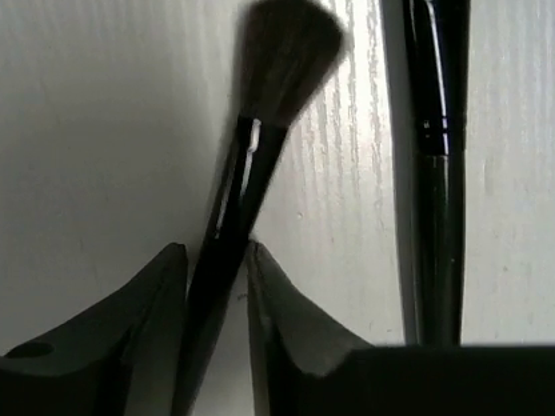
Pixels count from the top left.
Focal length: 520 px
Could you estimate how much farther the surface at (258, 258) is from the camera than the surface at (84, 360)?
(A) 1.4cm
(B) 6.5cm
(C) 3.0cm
B
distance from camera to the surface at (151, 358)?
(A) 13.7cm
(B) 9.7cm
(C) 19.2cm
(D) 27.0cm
B
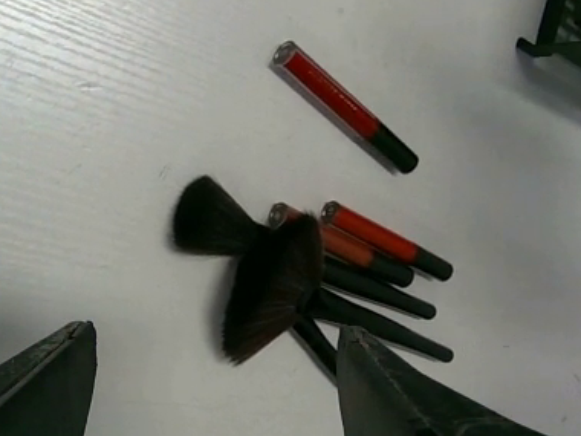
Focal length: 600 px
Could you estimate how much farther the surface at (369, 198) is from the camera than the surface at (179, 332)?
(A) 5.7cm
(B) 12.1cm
A
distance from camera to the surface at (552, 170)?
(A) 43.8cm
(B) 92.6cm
A
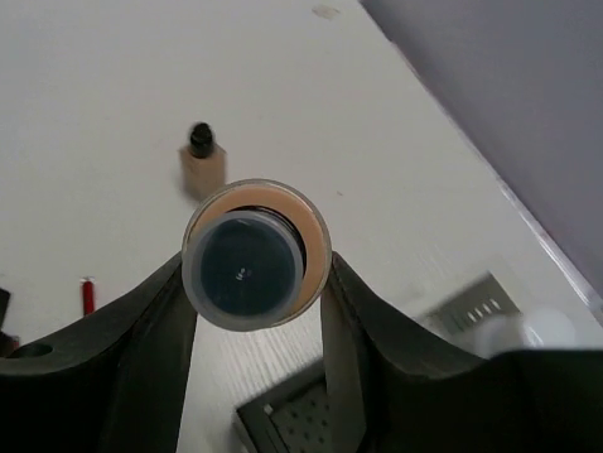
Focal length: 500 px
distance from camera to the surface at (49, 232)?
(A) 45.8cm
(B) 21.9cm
A
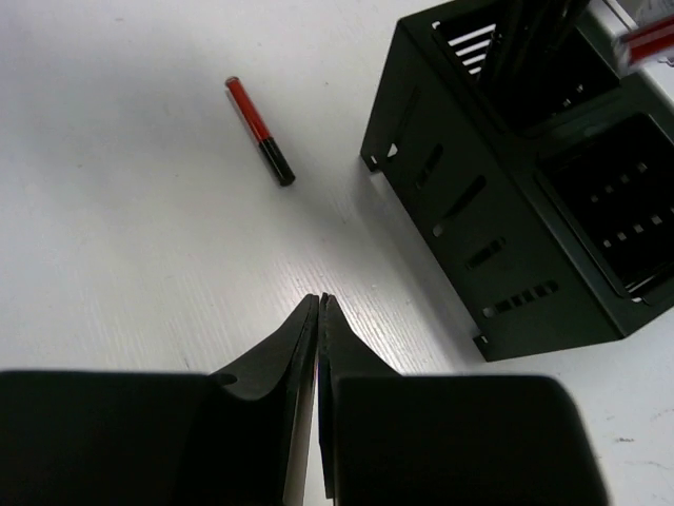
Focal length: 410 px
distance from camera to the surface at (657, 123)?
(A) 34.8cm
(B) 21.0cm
B
